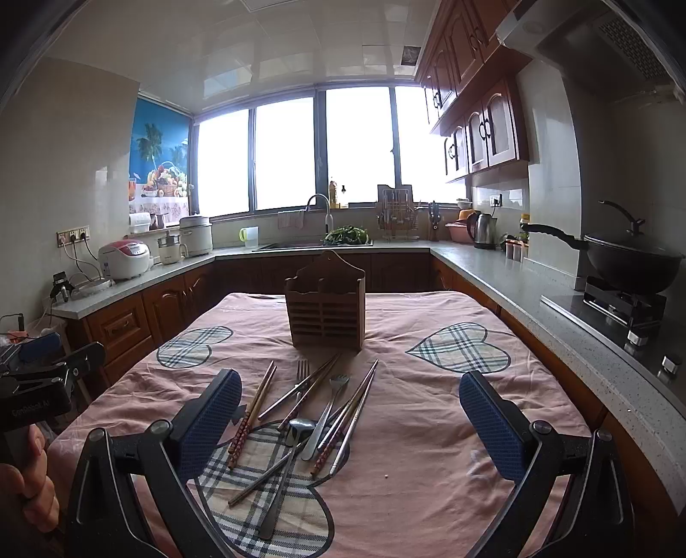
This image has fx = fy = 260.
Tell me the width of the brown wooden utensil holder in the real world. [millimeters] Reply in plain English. 151 mm
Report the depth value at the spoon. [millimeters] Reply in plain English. That's 233 mm.
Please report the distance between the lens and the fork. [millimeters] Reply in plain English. Somewhere near 414 mm.
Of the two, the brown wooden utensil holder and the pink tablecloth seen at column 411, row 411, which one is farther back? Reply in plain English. The brown wooden utensil holder is farther.
